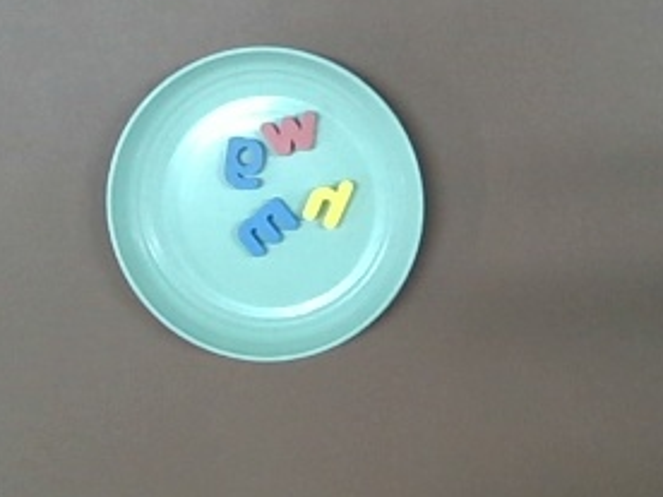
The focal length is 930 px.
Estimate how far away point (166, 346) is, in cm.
62.4
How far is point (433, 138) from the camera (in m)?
0.603
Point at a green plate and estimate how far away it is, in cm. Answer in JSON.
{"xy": [162, 265], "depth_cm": 60.6}
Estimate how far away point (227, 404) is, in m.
0.628
